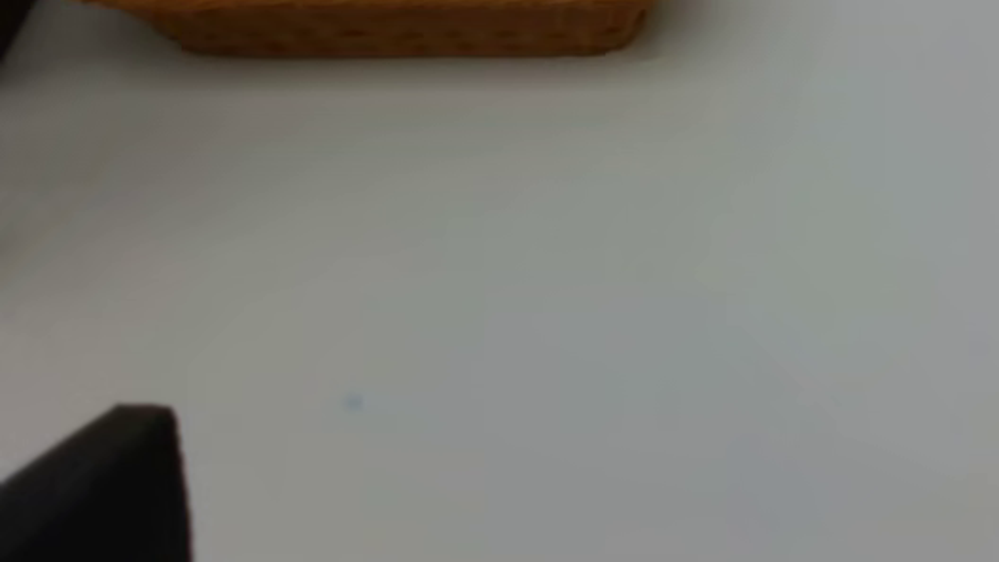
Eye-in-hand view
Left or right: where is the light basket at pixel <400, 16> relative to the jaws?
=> Left for the light basket at pixel <400, 16>.
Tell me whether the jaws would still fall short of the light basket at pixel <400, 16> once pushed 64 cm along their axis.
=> no
